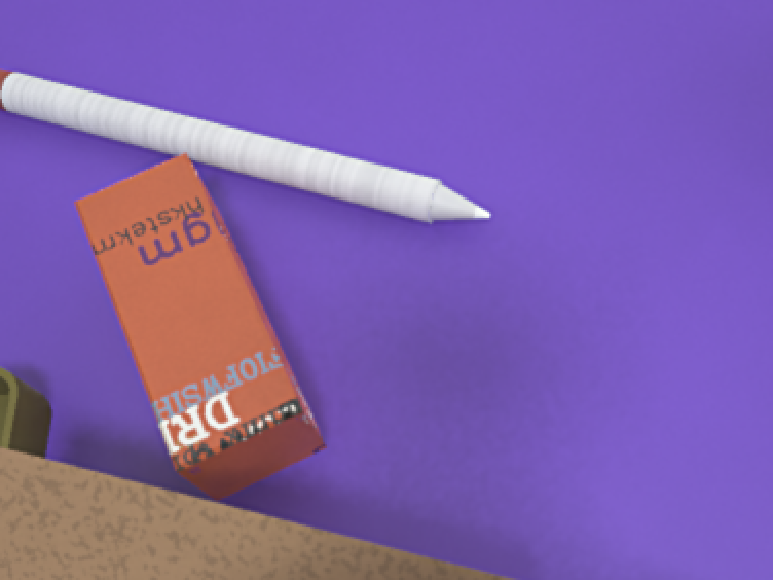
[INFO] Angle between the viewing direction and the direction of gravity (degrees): 26 degrees
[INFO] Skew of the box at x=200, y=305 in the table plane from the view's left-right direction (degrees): 65 degrees
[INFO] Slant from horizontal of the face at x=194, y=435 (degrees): 0 degrees
